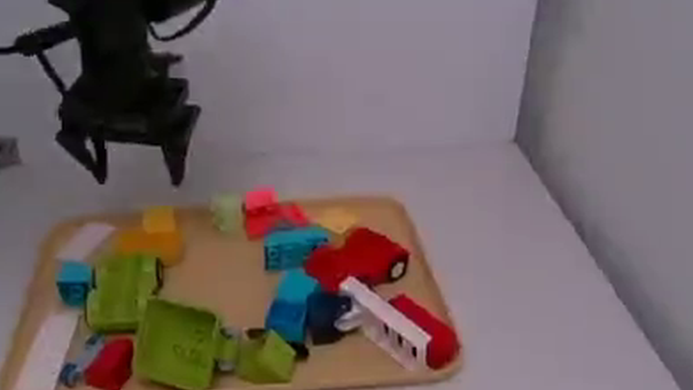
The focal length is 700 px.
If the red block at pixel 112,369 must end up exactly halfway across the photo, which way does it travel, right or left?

right

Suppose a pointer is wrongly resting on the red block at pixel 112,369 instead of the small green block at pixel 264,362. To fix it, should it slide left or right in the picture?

right

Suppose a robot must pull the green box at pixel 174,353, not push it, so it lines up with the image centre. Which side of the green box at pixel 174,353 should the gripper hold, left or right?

right

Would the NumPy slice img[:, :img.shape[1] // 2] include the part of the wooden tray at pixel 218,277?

yes

